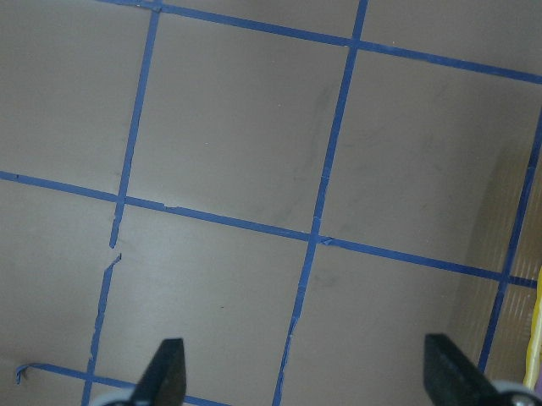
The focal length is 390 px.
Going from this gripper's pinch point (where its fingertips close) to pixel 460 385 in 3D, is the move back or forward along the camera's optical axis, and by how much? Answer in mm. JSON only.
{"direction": "back", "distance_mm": 43}

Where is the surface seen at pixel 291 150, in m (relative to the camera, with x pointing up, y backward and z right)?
(0.066, -0.474, 0.024)

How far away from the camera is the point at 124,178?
48.6cm

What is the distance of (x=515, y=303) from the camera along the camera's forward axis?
47.4cm

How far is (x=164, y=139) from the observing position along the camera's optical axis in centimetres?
48.1

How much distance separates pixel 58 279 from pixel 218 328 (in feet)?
0.700

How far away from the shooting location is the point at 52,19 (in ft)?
1.569

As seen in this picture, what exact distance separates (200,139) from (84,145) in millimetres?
145

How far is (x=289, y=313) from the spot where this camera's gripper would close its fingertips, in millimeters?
337

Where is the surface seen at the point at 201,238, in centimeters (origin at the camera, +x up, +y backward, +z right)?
(-4.2, -48.7, -8.8)

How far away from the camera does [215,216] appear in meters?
0.484

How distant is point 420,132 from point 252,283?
27.3 centimetres

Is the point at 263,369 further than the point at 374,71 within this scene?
Yes

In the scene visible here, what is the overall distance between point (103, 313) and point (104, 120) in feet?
0.796

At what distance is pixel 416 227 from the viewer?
0.474 meters

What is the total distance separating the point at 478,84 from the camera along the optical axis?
45.9cm

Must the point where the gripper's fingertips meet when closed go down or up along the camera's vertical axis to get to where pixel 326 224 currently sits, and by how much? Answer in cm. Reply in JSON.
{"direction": "up", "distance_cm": 3.3}

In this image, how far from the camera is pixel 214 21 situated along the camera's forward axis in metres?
0.469

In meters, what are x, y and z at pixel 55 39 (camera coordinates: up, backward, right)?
(0.203, -0.480, -0.265)

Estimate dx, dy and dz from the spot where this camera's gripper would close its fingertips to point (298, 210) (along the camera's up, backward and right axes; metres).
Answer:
(0.051, -0.318, 0.020)

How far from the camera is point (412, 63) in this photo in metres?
0.461

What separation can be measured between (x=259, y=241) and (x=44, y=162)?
0.939 ft

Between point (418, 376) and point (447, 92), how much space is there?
0.347 m
